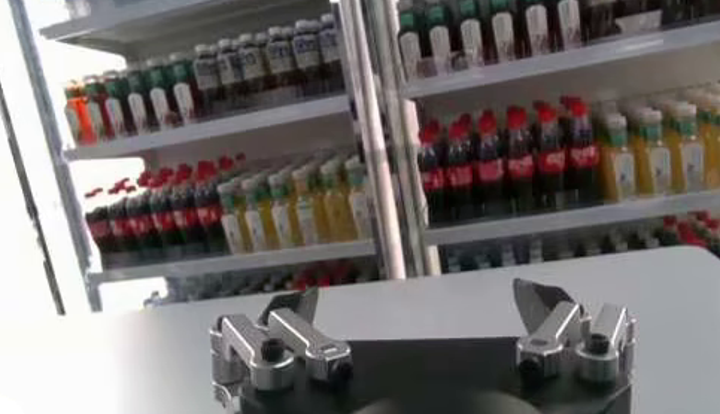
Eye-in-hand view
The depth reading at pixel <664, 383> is 0.36 m.
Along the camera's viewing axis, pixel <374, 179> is 1.08 m out.
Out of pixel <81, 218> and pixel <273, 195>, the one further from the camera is pixel <81, 218>.
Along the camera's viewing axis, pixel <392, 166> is 1.16 m out.
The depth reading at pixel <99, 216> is 1.46 m.
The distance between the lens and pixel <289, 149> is 1.62 m.
